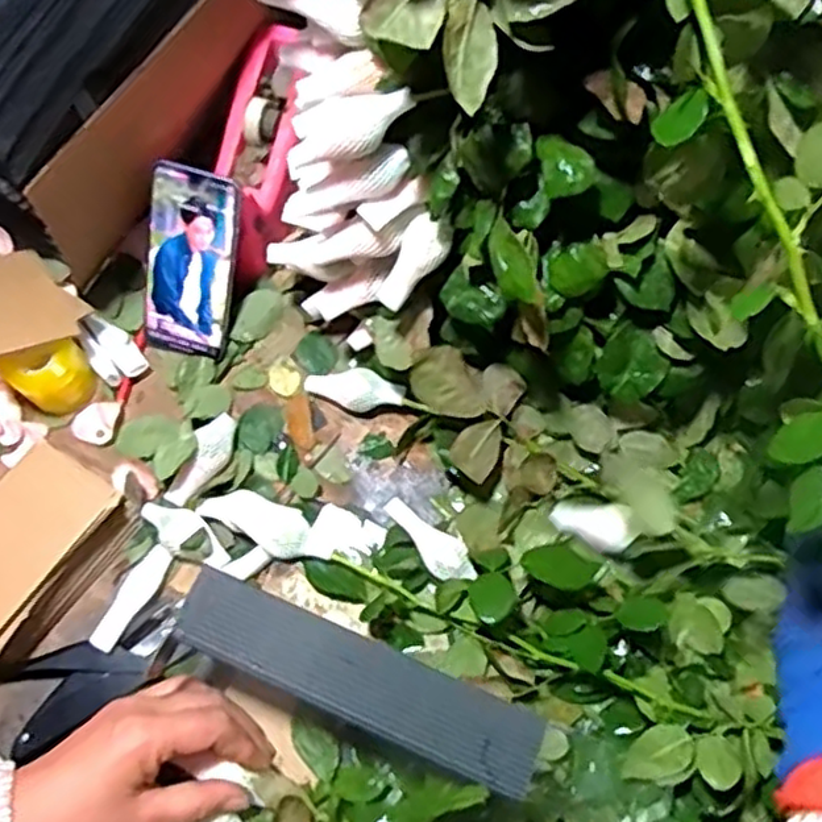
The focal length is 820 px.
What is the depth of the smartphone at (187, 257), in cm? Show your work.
Edge pixels: (197, 168), (186, 353)
Actual size parallel to the image plane: about 15.5 cm
Apparent size = sqrt((197 - 186)^2 + (353 - 168)^2) = 185 px
Distance from the camera = focal length * actual size / apparent size = 820 * 15.5 / 185 = 68.7 cm
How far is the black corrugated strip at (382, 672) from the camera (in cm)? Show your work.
Edge pixels: (185, 600), (536, 764)
Actual size parallel to the image plane: about 21.4 cm
Apparent size = sqrt((536 - 185)^2 + (764 - 600)^2) = 387 px
Distance from the camera = focal length * actual size / apparent size = 820 * 21.4 / 387 = 45.3 cm
